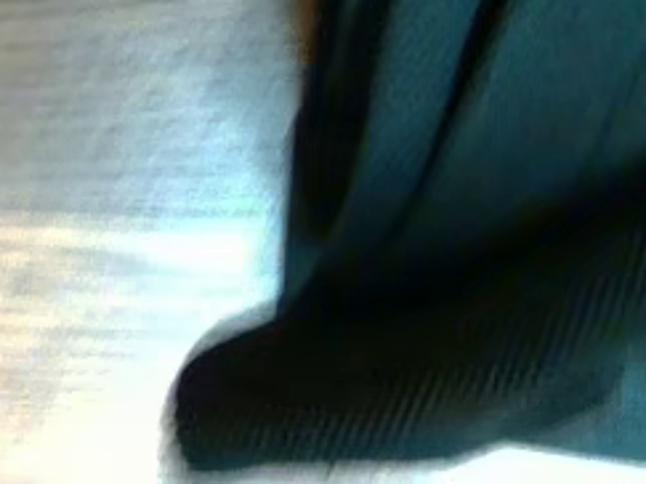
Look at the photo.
depth at pixel (150, 230) (cm) ... 13.7
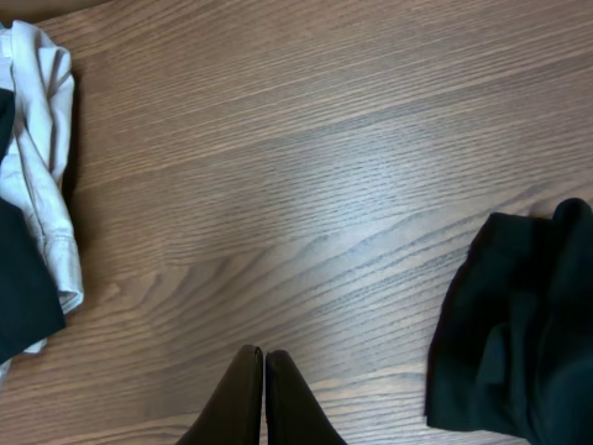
depth at pixel (545, 210) (cm) ... 34.3
